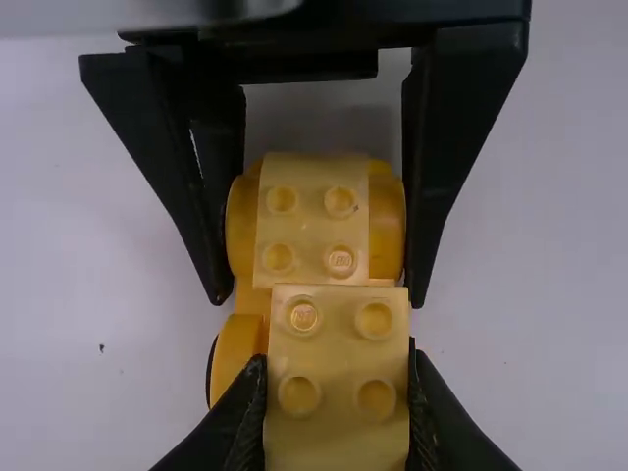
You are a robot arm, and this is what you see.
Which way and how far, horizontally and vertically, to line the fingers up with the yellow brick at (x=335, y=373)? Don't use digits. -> Right: zero centimetres / up: one centimetre
